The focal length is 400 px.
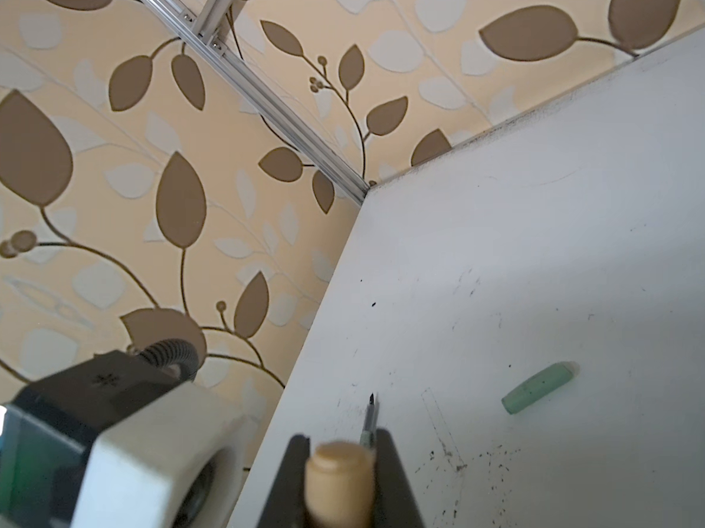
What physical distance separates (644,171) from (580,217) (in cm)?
6.3

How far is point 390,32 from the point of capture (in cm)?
54.8

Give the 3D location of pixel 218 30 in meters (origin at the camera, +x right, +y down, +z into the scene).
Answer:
(-0.229, -0.373, 0.641)

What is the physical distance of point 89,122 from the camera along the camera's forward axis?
1.864 ft

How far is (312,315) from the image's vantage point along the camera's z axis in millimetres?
775

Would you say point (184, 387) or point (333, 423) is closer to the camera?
point (184, 387)

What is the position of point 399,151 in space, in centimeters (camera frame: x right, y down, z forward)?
(8.4, -19.1, 70.6)

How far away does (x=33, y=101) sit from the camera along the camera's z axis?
0.525 metres

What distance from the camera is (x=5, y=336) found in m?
0.476

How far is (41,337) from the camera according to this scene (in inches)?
19.66

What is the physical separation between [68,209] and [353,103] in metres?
0.462

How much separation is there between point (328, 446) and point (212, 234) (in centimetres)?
63.6

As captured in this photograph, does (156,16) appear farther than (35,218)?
Yes

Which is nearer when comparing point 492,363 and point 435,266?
point 492,363

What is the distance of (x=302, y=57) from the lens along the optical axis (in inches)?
24.71

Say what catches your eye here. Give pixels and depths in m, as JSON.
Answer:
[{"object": "tan pen", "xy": [338, 505], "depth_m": 0.074}]

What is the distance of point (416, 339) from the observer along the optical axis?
475 millimetres
